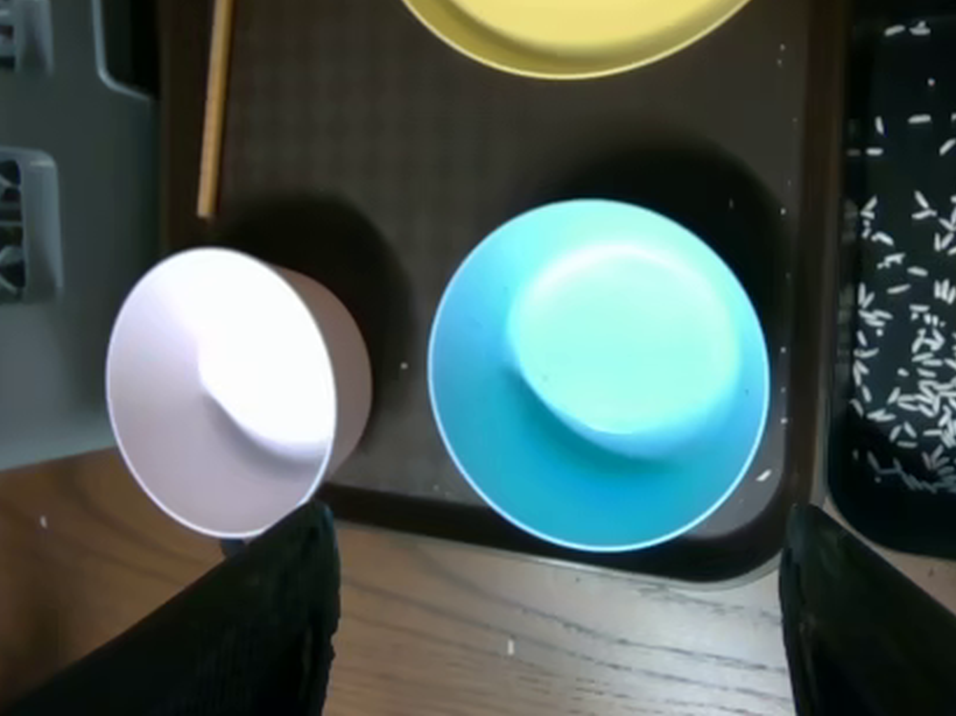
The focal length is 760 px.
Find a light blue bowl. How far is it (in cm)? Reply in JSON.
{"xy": [595, 346], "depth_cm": 29.9}
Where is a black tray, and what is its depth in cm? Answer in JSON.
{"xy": [399, 145], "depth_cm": 32.8}
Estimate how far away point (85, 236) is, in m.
0.337
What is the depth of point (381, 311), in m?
0.336
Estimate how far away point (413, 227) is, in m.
0.328
